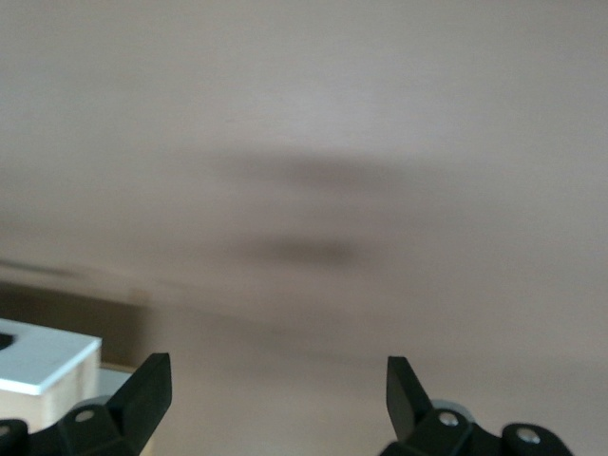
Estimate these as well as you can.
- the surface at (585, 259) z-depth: 426mm
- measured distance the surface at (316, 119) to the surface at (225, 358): 330mm
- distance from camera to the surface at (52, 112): 430mm
